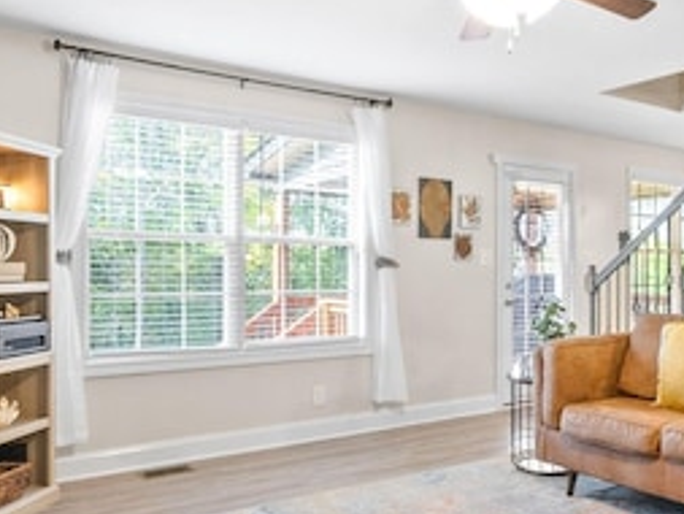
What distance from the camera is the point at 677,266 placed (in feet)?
17.5

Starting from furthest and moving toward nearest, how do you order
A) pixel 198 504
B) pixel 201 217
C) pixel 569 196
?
pixel 569 196, pixel 201 217, pixel 198 504

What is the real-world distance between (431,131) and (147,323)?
2.35 meters

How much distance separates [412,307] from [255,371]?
1224mm

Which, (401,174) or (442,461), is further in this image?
(401,174)

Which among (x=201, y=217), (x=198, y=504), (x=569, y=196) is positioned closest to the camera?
(x=198, y=504)

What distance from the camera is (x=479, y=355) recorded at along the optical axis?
5.56 metres

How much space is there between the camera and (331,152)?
5.06 m

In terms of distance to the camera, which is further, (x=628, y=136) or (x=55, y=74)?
(x=628, y=136)

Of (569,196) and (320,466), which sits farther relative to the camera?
(569,196)

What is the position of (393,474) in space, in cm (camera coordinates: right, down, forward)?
(31, 118, 394)

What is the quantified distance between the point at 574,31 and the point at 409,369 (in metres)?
2.66

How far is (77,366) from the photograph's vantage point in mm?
4182

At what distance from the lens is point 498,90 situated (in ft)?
16.0

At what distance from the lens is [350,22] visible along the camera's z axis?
3.68 m

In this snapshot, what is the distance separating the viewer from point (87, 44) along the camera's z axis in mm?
4309

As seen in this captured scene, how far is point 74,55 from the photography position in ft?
13.9

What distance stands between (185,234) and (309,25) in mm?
1512

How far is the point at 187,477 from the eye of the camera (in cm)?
415

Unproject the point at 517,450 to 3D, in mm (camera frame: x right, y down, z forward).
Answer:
(1065, 1152, 4204)

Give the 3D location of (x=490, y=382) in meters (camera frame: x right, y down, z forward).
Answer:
(1.20, 0.99, 5.60)

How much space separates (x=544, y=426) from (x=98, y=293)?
8.36 ft

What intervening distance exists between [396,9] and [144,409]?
2.62m
